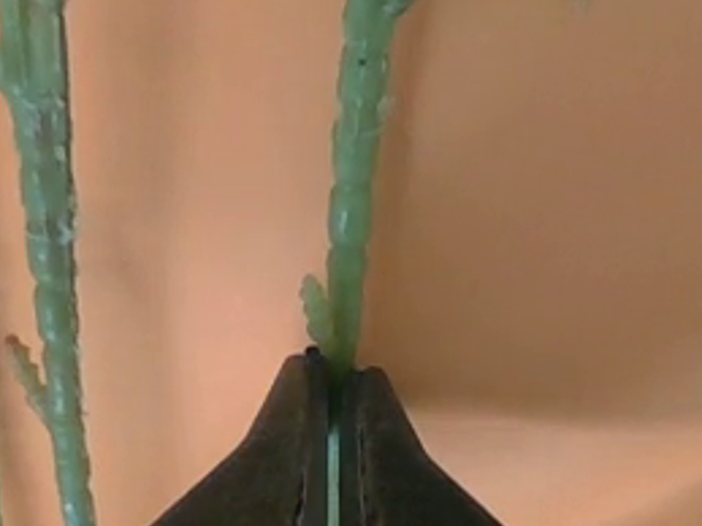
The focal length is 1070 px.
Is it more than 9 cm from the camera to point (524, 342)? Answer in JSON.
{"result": true}
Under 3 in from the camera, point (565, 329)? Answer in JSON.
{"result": false}
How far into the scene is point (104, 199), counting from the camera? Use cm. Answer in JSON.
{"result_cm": 15.3}
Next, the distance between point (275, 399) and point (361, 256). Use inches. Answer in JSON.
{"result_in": 0.9}
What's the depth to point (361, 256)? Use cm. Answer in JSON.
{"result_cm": 14.0}
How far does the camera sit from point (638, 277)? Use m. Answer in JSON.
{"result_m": 0.130}
